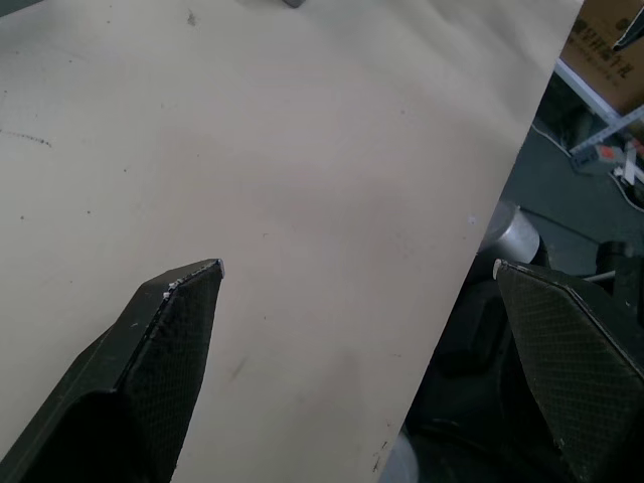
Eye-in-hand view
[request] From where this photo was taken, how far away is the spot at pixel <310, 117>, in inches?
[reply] 6.5 in.
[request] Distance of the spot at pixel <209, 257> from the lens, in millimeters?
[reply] 123 mm.
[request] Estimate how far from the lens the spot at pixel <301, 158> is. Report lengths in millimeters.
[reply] 156 mm.
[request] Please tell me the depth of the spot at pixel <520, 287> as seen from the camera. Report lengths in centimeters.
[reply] 9.0 cm.
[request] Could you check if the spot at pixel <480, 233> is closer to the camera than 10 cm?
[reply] Nope.
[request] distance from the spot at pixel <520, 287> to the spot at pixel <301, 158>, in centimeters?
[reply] 9.5 cm.
